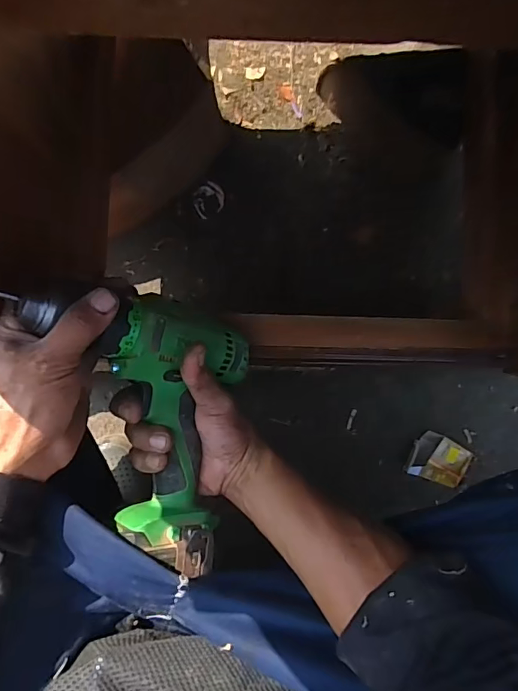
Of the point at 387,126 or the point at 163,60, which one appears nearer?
the point at 163,60

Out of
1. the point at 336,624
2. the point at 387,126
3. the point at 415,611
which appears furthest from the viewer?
the point at 387,126

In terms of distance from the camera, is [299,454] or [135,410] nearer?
[135,410]

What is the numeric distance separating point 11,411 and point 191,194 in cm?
48.1

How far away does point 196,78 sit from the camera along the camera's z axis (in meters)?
0.569

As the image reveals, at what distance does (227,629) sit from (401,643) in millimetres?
122

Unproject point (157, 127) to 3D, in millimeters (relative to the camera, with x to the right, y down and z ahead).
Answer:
(-123, -262, 576)

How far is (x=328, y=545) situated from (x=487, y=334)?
0.897ft

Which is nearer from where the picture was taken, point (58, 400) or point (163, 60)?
point (58, 400)

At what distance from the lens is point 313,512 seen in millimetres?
330

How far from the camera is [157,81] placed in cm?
57.2

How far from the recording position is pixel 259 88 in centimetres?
69.3

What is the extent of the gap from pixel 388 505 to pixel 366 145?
496mm

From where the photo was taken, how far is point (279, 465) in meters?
0.362

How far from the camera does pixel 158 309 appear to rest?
0.339 metres

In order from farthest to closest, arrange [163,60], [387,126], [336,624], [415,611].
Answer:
[387,126] → [163,60] → [336,624] → [415,611]

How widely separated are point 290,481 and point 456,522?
0.130 m

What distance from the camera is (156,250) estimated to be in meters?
0.671

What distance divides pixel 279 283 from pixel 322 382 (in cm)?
15.5

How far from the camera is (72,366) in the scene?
0.286 meters

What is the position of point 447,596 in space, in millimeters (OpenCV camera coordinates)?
(113, 151, 268)

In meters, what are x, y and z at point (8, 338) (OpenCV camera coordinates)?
(-0.157, -0.004, 0.295)

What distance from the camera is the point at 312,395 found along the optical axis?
650 mm
